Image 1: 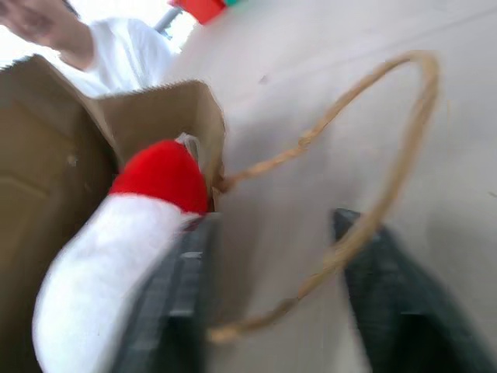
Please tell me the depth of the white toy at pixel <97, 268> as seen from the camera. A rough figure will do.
9 centimeters
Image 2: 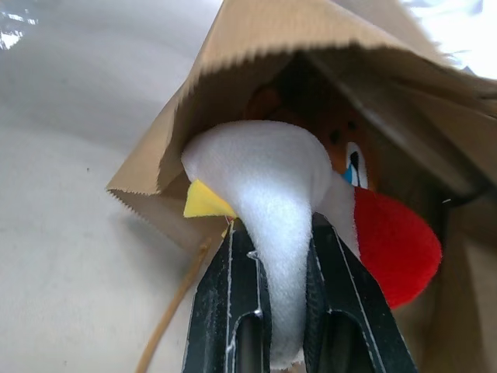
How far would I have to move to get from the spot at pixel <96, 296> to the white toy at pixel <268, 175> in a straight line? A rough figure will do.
9 centimeters
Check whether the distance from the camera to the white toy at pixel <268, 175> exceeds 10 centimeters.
no
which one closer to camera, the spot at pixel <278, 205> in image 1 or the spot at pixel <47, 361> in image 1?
the spot at pixel <47, 361> in image 1
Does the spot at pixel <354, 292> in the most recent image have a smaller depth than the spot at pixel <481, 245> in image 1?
yes
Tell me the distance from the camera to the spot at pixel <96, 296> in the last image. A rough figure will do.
12 centimeters
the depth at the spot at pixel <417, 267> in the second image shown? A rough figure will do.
10 centimeters
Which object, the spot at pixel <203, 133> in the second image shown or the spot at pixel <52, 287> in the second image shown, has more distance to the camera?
the spot at pixel <52, 287> in the second image shown
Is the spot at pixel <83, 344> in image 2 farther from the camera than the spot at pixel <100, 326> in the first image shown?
yes
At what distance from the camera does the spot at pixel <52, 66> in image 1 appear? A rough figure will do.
15 centimeters
